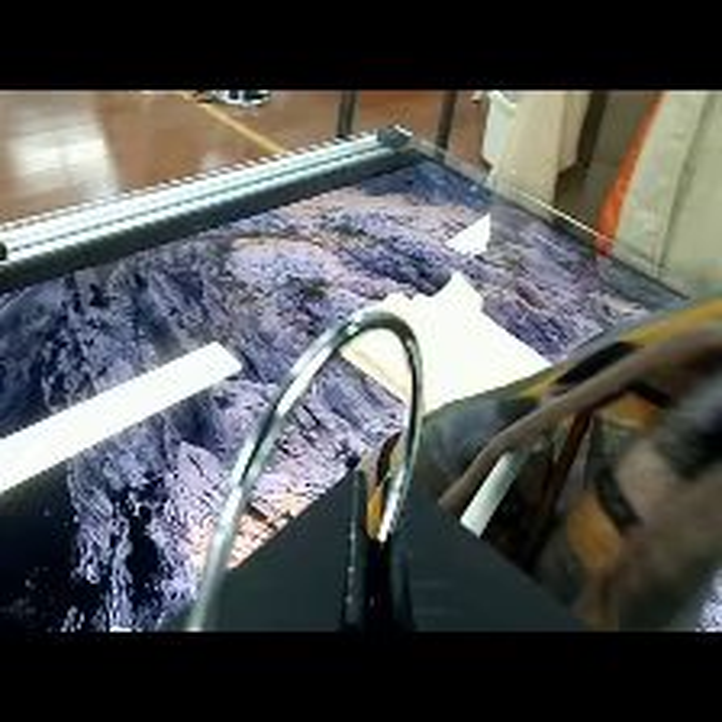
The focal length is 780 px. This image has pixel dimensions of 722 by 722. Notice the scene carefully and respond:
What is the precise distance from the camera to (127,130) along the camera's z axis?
2.719m

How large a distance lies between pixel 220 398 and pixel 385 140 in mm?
665

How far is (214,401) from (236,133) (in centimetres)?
229.0

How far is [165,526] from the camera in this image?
132mm

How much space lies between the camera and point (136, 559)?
4.59 inches

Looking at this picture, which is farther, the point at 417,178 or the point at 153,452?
the point at 417,178

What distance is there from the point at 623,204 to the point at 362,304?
45.6 cm

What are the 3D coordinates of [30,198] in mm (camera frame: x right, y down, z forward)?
(-912, -517, 2268)

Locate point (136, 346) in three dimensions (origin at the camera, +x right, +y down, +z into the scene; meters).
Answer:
(-0.203, -0.027, 0.766)

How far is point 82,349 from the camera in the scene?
75.3 cm

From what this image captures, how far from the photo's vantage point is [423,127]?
3.009 metres

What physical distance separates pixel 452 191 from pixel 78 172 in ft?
5.541

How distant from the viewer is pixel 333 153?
1.170 m

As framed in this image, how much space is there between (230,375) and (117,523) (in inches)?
7.85

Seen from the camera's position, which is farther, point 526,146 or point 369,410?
point 526,146

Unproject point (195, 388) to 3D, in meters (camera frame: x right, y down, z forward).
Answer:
(-0.137, 0.013, 0.726)

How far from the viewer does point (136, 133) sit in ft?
8.893

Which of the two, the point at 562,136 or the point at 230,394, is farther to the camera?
the point at 562,136

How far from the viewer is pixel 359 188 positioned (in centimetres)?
108.8

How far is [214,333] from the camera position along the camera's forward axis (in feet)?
2.609

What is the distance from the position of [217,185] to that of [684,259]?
0.636 meters
